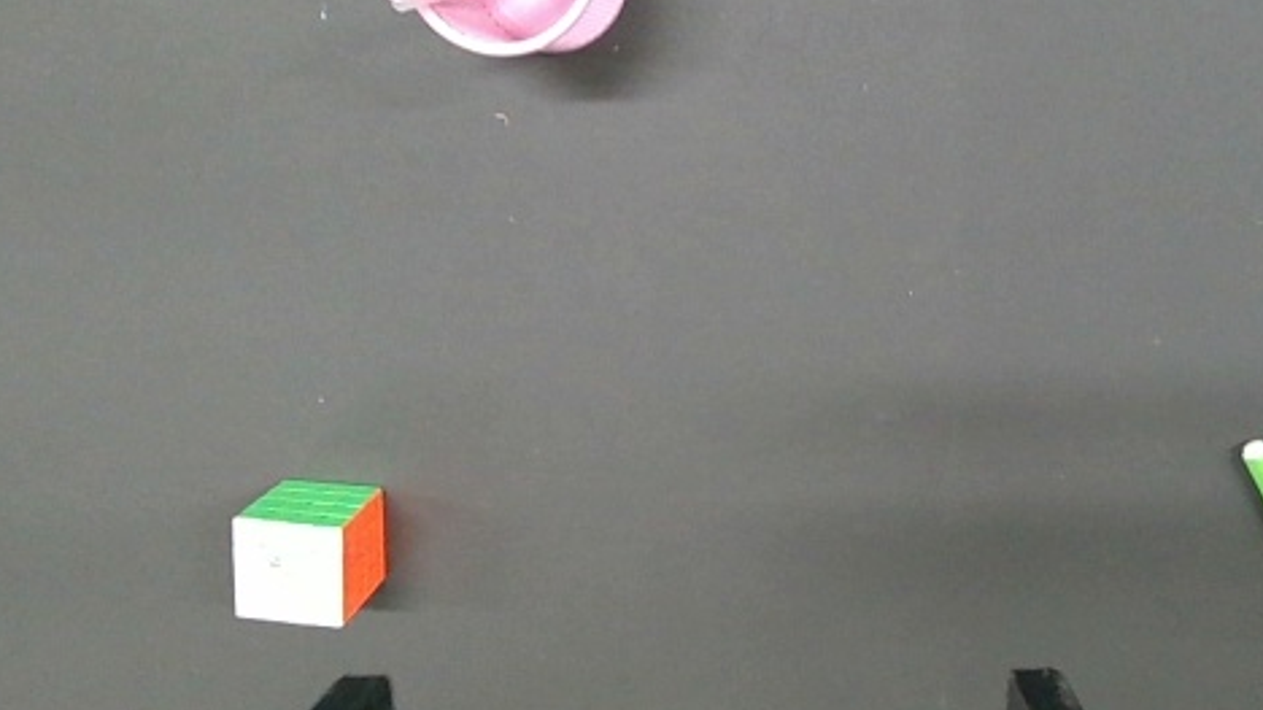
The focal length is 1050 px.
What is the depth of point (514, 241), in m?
0.581
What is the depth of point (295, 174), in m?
0.577
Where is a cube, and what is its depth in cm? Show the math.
Position in the image: (311, 543)
Opposite edges: (233, 552), (384, 552)
Apparent size = 384 − 233 = 151 px
True size ≈ 8.0 cm
Distance = focal length × true size / apparent size = 1050 × 8.0 / 151 = 55.6 cm
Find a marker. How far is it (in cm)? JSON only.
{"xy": [1258, 457], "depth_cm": 58.6}
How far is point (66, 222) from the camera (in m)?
0.588
